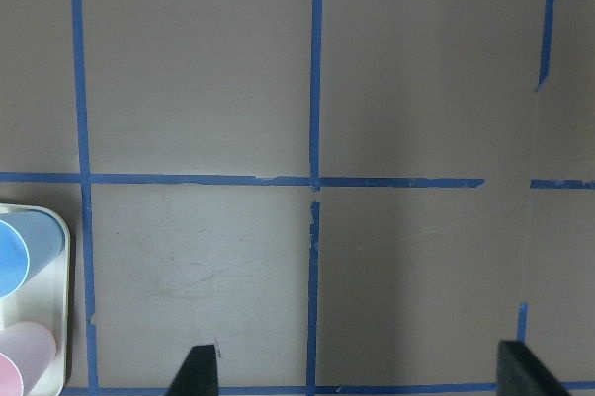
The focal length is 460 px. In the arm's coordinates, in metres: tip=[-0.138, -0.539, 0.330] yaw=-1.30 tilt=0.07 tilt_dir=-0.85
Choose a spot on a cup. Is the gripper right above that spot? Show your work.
Cup: at (32, 235)
Going straight down, the gripper lands at: (313, 216)
Offset right in the image ~ -0.260 m
Offset up in the image ~ -0.002 m
Image right, in the arm's axes = (cos(yaw), sin(yaw)) = (cos(-1.30), sin(-1.30)) = (0.267, -0.964)
Image up, in the arm's axes = (-sin(yaw), cos(yaw)) = (0.964, 0.267)
Move = offset right * image right + offset up * image up = -0.260 * (0.267, -0.964) + (-0.002) * (0.964, 0.267) = (-0.071, 0.250) m
Target = tip + move = (-0.138, -0.539) + (-0.071, 0.250) = (-0.209, -0.289) m
Length of the move = sqrt((-0.071)**2 + 0.250**2) = 0.260 m
Lined up (within 0.02 m)? 0.260 >= 0.02, so no
